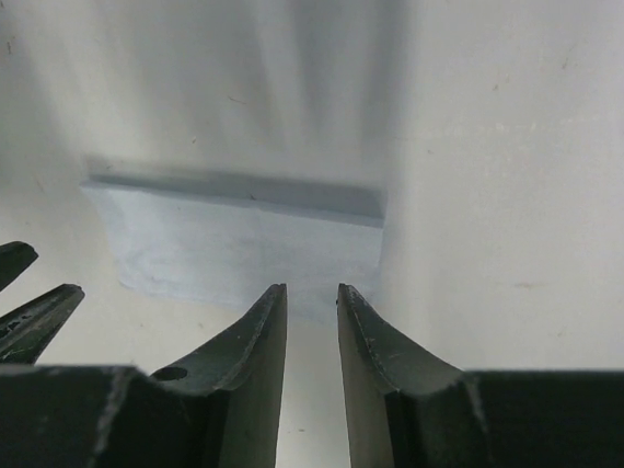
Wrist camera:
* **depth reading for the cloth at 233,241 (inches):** 7.9
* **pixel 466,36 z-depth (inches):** 5.5
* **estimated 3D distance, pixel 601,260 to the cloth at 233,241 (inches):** 6.1
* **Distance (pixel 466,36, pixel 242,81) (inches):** 3.2
